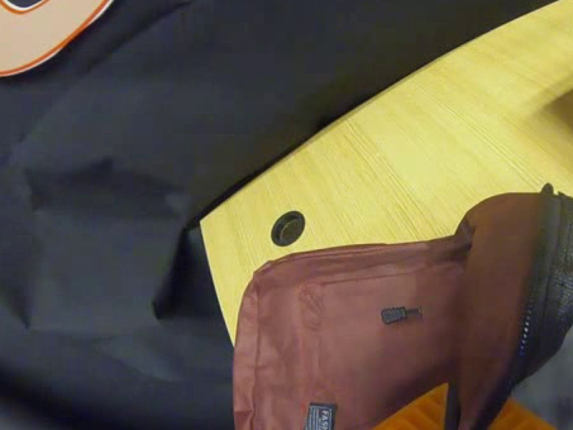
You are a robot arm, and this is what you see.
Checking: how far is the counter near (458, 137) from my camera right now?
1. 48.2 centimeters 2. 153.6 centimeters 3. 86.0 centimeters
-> 1
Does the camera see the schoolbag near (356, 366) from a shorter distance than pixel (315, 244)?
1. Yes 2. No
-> 1
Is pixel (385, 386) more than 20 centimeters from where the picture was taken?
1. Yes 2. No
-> 1
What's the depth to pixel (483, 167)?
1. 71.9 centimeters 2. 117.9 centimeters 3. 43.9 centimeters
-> 3
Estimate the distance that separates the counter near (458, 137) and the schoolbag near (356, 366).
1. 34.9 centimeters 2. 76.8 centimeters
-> 1
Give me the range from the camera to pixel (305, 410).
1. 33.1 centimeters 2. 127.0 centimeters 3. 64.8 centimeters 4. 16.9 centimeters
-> 1
